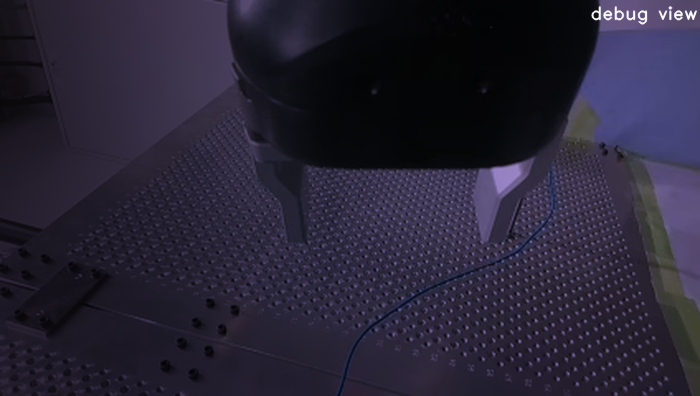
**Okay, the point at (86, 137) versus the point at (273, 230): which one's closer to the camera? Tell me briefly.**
The point at (273, 230) is nearer.

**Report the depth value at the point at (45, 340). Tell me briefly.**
Roughly 511 mm from the viewpoint.

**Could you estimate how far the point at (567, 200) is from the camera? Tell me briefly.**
Roughly 852 mm from the viewpoint.

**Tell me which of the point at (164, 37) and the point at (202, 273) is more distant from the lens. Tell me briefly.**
The point at (164, 37), it's more distant.

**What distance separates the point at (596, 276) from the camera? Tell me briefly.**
It's about 692 mm away.

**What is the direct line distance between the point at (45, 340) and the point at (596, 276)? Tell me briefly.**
Somewhere around 673 mm.

